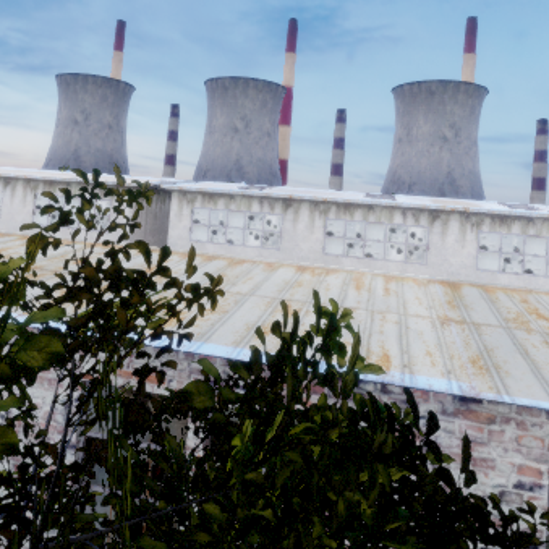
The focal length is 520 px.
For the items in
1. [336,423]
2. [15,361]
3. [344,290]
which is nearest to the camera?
[336,423]

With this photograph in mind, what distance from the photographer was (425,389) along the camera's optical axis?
6702 mm

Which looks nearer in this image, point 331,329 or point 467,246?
point 331,329

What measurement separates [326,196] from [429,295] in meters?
18.8

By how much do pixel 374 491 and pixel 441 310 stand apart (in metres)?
8.83

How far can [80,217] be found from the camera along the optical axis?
3.95 metres

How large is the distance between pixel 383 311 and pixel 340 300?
0.89 metres

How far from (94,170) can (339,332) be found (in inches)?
89.9

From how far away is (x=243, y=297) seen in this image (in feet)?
33.0

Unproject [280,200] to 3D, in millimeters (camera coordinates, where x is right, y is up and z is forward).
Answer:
(359, 4403, 29598)

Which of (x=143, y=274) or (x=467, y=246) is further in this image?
(x=467, y=246)

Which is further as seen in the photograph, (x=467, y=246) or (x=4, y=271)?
(x=467, y=246)

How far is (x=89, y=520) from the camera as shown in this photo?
448 centimetres

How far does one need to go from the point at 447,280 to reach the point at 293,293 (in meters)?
4.17

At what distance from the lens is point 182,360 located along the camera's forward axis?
7624mm

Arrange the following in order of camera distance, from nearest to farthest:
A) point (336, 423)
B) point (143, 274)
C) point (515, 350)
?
point (336, 423) < point (143, 274) < point (515, 350)

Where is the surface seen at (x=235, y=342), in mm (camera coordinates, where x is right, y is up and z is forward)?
(-573, -931, 7755)

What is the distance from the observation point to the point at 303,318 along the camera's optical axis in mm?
9051

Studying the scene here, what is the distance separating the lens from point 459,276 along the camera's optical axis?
2808cm

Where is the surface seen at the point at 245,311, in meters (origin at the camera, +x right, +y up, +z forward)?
(-0.52, -0.59, 9.18)

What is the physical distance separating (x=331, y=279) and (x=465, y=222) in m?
18.3

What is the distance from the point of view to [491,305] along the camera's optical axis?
35.0ft

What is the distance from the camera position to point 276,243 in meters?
46.4
